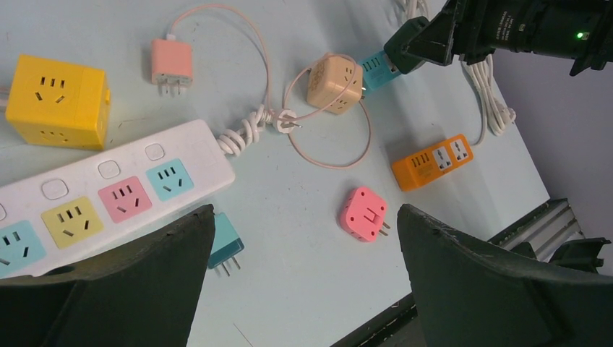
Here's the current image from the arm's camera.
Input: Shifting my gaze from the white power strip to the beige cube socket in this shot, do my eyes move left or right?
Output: Right.
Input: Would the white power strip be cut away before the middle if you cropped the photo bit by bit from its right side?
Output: No.
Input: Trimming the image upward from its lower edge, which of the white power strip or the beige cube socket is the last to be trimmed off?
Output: The beige cube socket.
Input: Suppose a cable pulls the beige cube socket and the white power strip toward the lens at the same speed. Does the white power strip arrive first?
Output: Yes.
